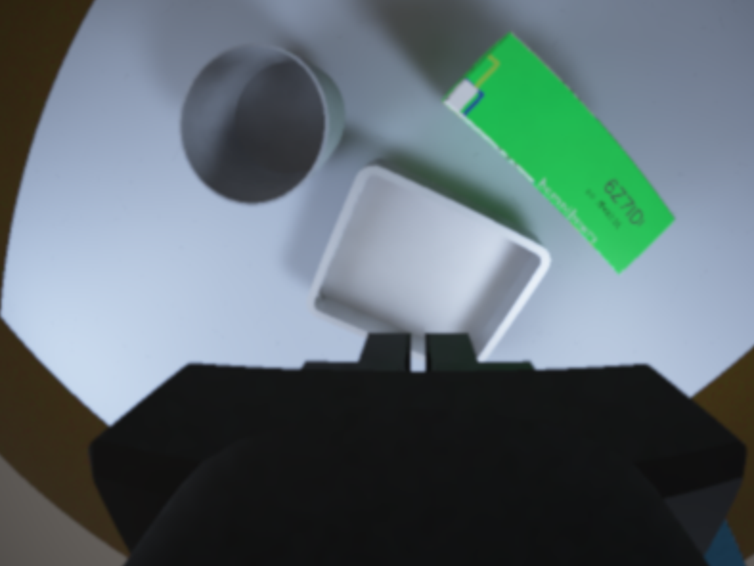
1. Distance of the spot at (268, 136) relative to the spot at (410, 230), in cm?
10.9
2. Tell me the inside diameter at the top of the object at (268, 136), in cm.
8.0
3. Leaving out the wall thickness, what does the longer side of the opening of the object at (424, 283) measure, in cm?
11.8
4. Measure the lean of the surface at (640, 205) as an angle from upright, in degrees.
90
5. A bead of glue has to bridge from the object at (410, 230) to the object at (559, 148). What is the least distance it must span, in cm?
2.3
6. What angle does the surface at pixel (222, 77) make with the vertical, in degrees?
4
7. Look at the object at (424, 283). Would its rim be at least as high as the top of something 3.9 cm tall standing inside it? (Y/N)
N
